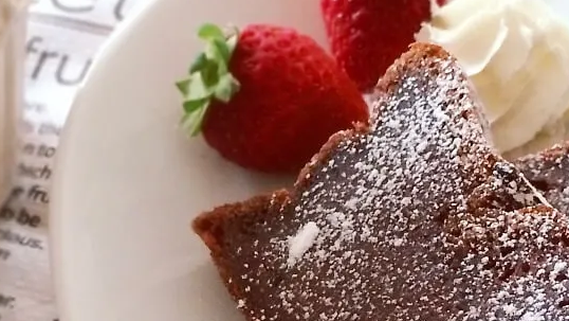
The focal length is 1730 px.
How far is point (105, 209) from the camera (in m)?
0.350
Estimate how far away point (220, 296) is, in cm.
34.6
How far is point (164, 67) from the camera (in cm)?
37.3
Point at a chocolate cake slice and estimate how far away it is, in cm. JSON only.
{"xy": [430, 303], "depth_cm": 32.4}
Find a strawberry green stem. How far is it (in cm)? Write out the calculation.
Location: (207, 76)
Endpoints: (189, 135), (223, 31)
Size in pixels = sqrt((223 - 189)**2 + (135 - 31)**2) = 109 px
Actual size ~ 2.3 cm
Distance = focal length * actual size / size in pixels = 1730 * 2.3 / 109 = 36.5 cm
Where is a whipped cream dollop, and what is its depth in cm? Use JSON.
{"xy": [515, 64], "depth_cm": 37.1}
